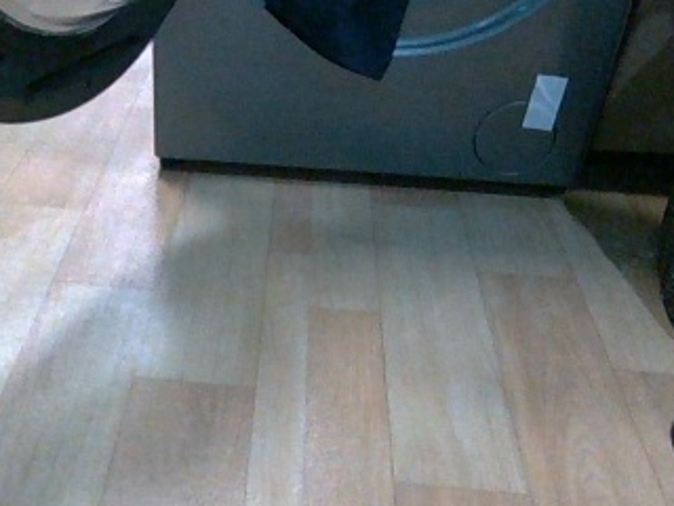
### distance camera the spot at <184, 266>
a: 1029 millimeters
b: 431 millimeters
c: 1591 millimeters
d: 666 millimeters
a: 1029 millimeters

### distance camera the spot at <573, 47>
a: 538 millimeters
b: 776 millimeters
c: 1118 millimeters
c: 1118 millimeters

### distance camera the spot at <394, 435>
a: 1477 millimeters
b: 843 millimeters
b: 843 millimeters

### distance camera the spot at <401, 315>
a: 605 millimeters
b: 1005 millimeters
b: 1005 millimeters

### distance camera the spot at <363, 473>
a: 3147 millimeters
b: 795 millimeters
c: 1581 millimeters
b: 795 millimeters

